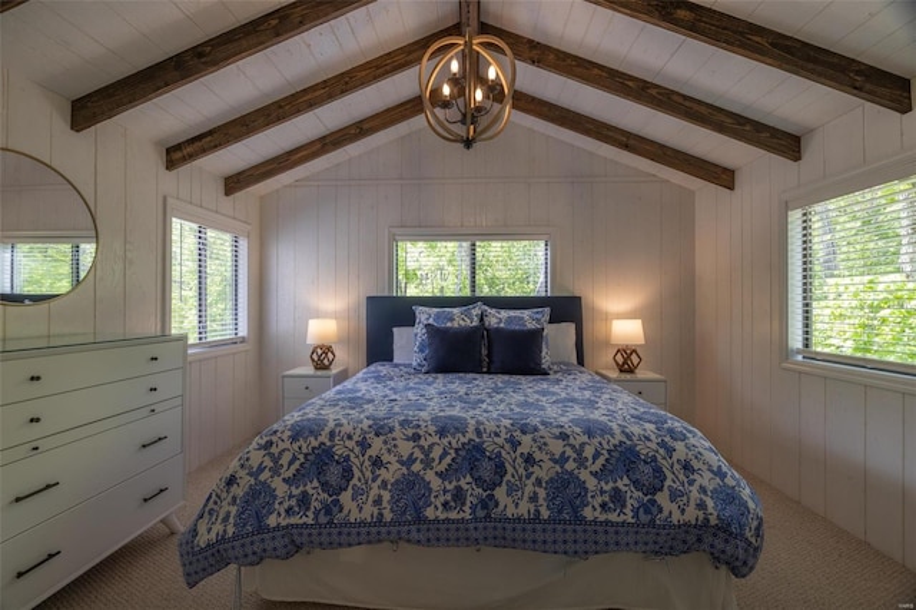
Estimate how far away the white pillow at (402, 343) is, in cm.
336.3
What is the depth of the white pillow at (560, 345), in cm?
335.5
